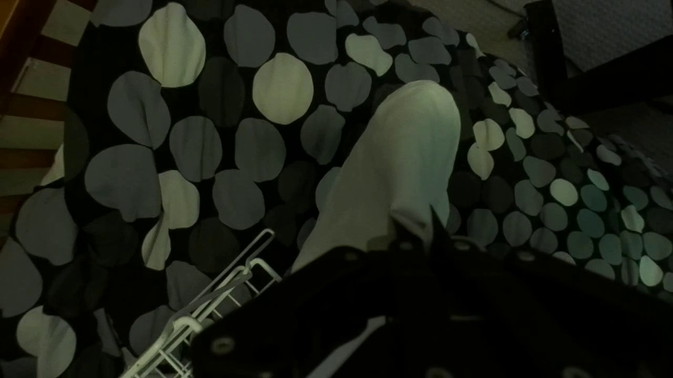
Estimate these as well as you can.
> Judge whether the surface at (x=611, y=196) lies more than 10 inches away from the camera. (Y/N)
Y
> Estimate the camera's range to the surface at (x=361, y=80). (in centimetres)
Approximately 57.7 centimetres
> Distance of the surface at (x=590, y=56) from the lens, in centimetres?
Approximately 117.3 centimetres
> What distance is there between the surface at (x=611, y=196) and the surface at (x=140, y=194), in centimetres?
Approximately 71.9 centimetres
